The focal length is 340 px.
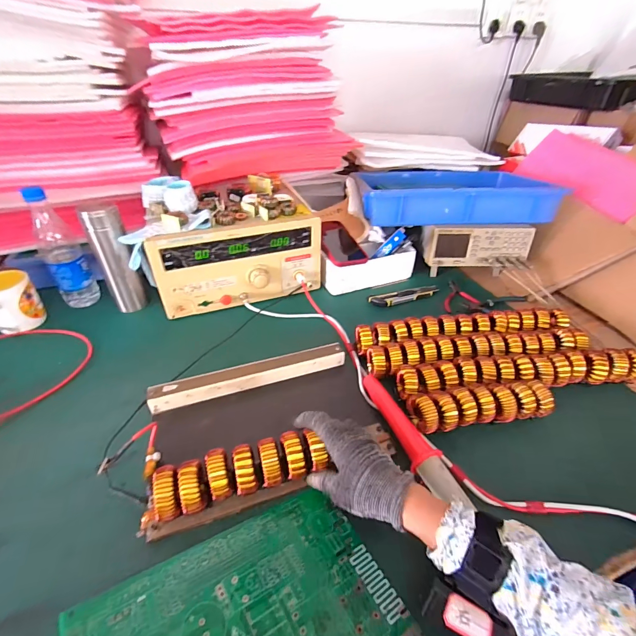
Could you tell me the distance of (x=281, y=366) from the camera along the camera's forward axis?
0.524 metres

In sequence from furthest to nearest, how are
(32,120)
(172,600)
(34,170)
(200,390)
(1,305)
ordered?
(34,170)
(32,120)
(1,305)
(200,390)
(172,600)

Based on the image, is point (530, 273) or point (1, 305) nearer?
point (1, 305)

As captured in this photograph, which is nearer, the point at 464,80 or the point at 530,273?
the point at 530,273

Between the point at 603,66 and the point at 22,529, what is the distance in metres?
2.023

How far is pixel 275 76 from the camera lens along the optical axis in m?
0.726

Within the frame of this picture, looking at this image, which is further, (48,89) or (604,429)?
(48,89)

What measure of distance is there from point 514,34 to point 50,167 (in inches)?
55.99

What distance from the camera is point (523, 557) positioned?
11.21 inches

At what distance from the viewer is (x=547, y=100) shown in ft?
3.606

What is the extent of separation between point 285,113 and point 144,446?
733mm

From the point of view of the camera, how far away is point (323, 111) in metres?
0.808

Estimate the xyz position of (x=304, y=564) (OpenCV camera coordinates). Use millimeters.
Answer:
(-13, 240, 332)

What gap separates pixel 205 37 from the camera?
67.6cm

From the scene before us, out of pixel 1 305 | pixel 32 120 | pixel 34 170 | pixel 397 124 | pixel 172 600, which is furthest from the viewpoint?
pixel 397 124

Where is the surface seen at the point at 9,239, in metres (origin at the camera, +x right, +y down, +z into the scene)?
(-0.675, -0.171, 0.747)

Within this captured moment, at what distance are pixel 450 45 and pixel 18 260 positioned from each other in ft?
4.441

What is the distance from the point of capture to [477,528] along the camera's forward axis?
303 mm

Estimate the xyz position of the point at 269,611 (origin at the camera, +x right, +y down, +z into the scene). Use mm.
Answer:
(-42, 252, 293)

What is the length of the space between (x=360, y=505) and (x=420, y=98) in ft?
4.387

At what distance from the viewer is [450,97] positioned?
3.990ft

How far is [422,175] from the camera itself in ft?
3.015

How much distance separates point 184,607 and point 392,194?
0.686m
